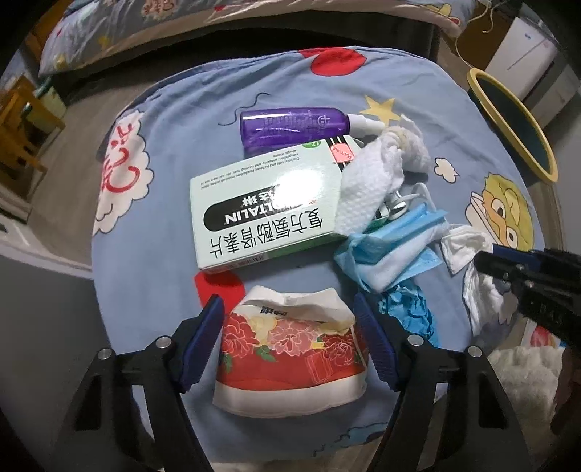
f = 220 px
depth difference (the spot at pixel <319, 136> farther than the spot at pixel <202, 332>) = 3.2 inches
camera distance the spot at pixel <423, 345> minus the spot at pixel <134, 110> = -4.8 inches
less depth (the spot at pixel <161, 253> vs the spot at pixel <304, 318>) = the spot at pixel <304, 318>
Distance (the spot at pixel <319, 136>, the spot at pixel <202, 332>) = 6.1 inches
